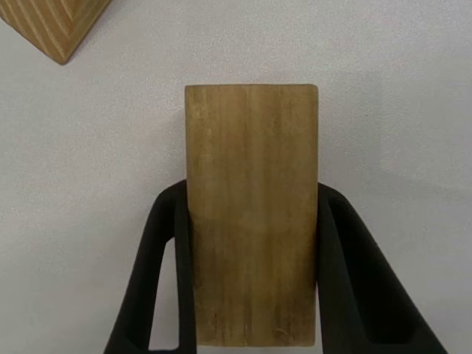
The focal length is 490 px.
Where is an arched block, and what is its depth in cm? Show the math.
Position in the image: (251, 168)
Opposite edges: (251, 84), (251, 346)
Span in the image = 346 - 84 = 262 px
Physical span ~ 5.9 cm
Distance = focal length * physical span / span in the image = 490 * 5.9 / 262 = 11.0 cm
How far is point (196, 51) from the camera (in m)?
0.132
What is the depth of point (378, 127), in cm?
13.2
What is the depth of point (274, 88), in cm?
10.1
